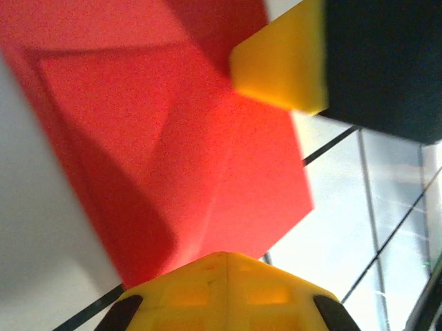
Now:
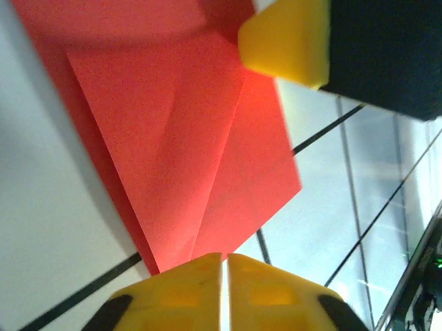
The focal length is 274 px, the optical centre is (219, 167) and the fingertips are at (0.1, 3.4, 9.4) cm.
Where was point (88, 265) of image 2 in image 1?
[59, 304]
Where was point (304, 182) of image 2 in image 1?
[317, 198]
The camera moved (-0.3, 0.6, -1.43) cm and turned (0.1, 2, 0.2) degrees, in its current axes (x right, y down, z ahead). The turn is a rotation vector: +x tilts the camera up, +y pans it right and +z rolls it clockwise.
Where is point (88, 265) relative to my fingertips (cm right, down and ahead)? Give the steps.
Match in image 1: (59, 304)
Lens distortion: small
With the camera's turn undone = (59, 304) rotated by (-0.1, -2, -0.2) degrees = (46, 308)
Shift in y = 308 − 265 = 43 px
Pixels from centre = 308 − 167 = 141 px
Depth = (focal length × move down − pixels from centre × move ahead) ÷ shift = (274 × 0.6 − 141 × (-1.43)) ÷ 43 = (164.4 − (-201.63)) ÷ 43 = 366.03 ÷ 43 = 8.5 cm
Right of the camera = (x − centre x) × depth ÷ focal length = (88 − 219) × 8.5 ÷ 274 = -4.1 cm
Down from the camera = (y − centre y) × depth ÷ focal length = (265 − 167) × 8.5 ÷ 274 = 3.0 cm
From the fingertips = (right, down, depth) − fingertips = (-4.1, 3.0, 8.5) − (0.1, 3.4, 9.4) = (-4.2, -0.4, -0.9) cm
Between the fingers? maybe
